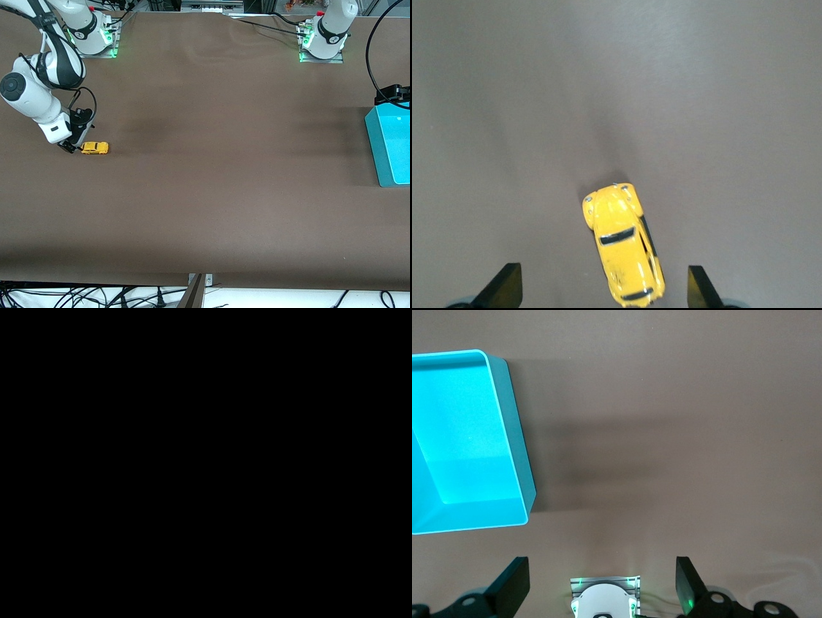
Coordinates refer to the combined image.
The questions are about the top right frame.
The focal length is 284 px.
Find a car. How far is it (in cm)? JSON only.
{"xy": [621, 243], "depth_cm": 21.3}
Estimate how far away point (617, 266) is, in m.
0.213
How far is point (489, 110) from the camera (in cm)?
25.2
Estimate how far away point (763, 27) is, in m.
0.240
